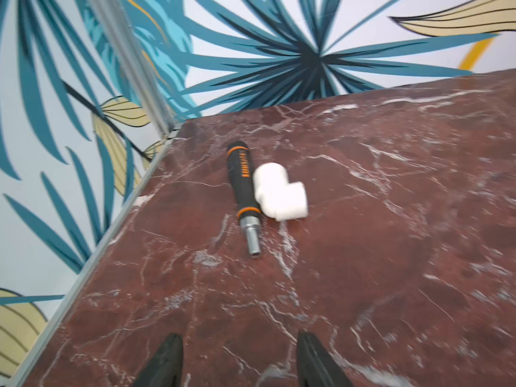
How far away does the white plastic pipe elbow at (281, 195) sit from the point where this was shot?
23.0 centimetres
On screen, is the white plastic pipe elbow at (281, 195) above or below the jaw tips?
above
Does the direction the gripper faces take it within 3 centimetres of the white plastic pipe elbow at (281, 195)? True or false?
false
